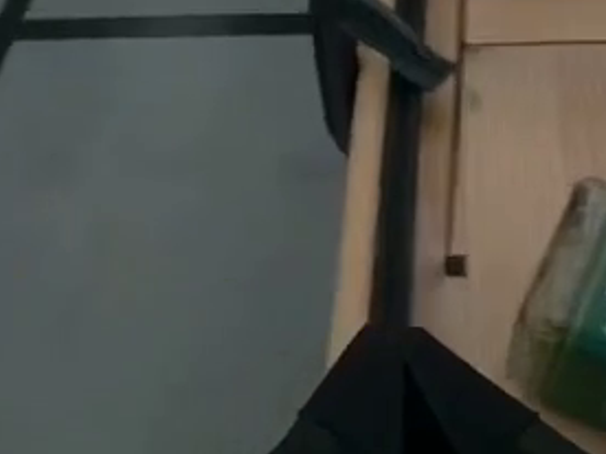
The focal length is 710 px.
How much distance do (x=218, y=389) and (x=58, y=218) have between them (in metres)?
0.497

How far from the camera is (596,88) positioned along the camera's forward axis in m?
0.217

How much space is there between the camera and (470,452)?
0.066 meters

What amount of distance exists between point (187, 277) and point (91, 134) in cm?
42.4

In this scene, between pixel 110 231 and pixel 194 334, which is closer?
pixel 194 334

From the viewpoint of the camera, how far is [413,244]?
0.353 m

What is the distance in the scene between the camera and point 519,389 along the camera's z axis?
0.164 m

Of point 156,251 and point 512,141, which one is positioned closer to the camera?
point 512,141

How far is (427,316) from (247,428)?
2.828 feet

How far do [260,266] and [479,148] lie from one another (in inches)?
42.76

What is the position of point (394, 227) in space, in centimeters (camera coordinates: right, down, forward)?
(4.7, 0.0, 36.0)

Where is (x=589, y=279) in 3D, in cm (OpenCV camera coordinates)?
(5.7, 1.1, 14.0)

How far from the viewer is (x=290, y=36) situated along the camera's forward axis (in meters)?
1.580

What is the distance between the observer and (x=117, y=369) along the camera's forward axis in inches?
47.95

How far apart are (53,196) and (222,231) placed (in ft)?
1.196

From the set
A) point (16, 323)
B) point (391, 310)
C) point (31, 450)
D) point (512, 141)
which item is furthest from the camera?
point (16, 323)

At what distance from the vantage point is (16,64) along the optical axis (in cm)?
165.0

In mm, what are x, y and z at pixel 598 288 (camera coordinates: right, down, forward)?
(59, 12, 138)

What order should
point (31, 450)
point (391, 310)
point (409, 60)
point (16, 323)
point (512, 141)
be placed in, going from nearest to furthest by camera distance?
point (512, 141) < point (391, 310) < point (409, 60) < point (31, 450) < point (16, 323)

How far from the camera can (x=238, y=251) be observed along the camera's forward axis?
1.310 meters

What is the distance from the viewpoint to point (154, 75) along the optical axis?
1574 mm

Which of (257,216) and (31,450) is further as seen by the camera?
(257,216)

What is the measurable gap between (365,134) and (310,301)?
85.0 centimetres
